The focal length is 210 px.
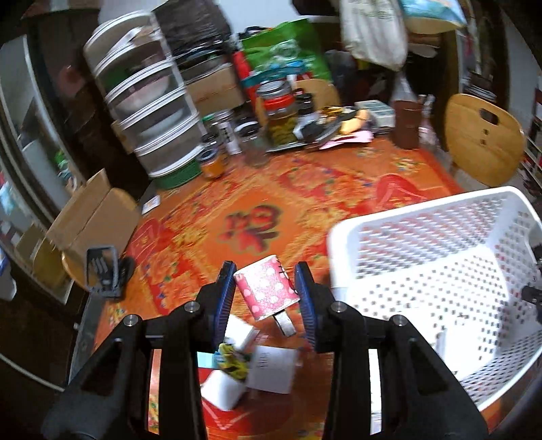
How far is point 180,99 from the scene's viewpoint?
1.745 ft

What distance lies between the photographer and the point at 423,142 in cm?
44.5

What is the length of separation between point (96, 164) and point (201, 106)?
0.64 meters

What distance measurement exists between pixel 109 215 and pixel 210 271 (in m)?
0.35

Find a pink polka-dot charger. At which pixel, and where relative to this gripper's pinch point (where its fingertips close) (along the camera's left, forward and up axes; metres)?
[266,292], offset (-0.001, -0.026, -0.007)

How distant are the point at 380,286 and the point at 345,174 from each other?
276 mm

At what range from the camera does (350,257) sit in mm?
200

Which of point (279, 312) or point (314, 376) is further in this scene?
point (314, 376)

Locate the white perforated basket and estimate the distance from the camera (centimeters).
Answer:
[342,237], 18.1 centimeters

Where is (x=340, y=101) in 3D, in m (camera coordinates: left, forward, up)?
(-0.398, 0.935, 0.591)

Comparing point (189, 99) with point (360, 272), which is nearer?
point (360, 272)

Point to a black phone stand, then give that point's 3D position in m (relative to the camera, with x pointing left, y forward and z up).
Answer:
(102, 271), at (0.374, 0.354, -0.134)

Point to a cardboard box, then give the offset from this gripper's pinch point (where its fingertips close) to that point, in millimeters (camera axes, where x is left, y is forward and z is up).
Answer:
(91, 217), offset (433, 256, 24)

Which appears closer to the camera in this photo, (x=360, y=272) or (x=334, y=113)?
(x=360, y=272)

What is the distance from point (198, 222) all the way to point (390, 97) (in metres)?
0.87

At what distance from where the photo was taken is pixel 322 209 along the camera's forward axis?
0.39 m

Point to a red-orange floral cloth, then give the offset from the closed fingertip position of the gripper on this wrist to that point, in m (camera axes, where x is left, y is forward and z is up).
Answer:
(257, 223), offset (0.014, 0.283, 0.013)

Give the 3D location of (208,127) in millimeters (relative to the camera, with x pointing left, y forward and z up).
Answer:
(184, 624, 278)

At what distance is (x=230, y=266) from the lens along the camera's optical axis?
11.1 cm

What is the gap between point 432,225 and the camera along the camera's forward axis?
18.4 centimetres

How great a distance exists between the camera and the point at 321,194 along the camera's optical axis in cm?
41.9

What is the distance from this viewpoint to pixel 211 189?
559 mm
